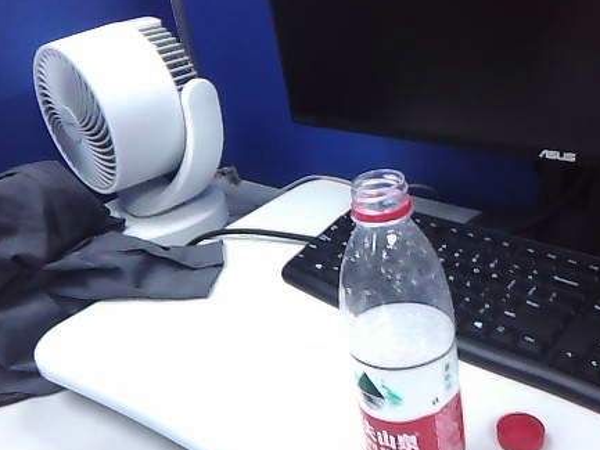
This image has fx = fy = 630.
Q: Next: the spot at x=456, y=438 or the spot at x=132, y=399, which is closer to the camera?
A: the spot at x=456, y=438
Q: Can you tell how far the spot at x=279, y=407 is from the camera? [millimetres]
A: 506 millimetres
Q: Need depth of the spot at x=155, y=344 from the camera. [millimetres]
A: 607 millimetres
